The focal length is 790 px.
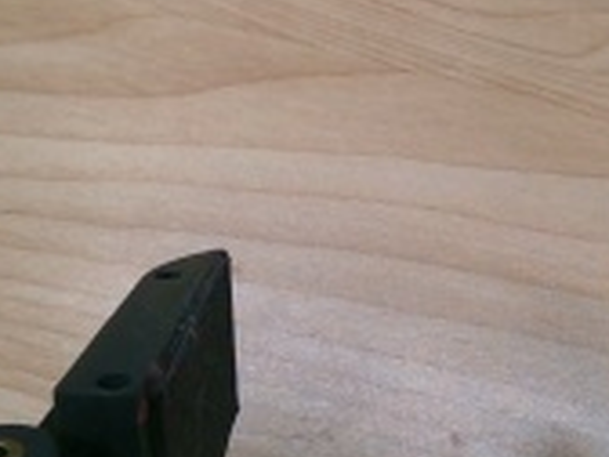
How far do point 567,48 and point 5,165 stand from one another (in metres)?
0.111

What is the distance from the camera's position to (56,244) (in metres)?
0.137

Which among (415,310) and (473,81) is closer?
(415,310)

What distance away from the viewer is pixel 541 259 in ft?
0.428

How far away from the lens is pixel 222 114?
15.3 centimetres

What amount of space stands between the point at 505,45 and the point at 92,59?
0.273 feet

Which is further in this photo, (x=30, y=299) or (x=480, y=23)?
(x=480, y=23)

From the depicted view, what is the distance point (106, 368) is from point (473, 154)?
0.297 feet

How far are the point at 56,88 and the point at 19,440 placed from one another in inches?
4.12

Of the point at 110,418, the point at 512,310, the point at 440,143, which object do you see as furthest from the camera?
the point at 440,143

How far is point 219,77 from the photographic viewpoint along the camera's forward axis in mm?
159

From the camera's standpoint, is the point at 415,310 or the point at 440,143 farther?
the point at 440,143

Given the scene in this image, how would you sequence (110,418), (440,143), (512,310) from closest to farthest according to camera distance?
(110,418) < (512,310) < (440,143)

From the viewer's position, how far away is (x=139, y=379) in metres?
0.071

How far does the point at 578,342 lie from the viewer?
4.75 inches

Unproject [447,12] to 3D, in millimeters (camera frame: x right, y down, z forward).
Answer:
(30, -45, 167)

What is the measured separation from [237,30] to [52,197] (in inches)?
2.05

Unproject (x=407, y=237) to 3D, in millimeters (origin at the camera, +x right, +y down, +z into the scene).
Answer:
(18, 2, 134)

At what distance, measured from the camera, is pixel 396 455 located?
0.368 ft

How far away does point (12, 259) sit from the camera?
0.447ft

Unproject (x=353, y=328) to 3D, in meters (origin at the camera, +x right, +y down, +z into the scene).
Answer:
(0.008, 0.016, 0.125)

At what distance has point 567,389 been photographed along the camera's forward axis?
0.116 meters

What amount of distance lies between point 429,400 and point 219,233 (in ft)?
0.151
